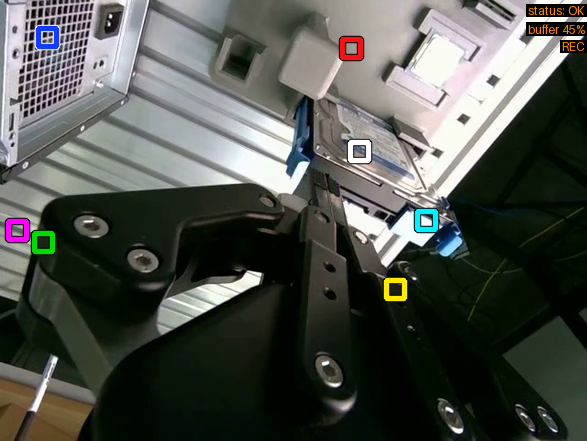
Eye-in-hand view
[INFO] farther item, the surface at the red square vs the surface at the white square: The surface at the red square
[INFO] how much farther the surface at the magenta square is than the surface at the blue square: 0.236 m
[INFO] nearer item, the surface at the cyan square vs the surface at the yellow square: The surface at the yellow square
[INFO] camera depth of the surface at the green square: 0.070 m
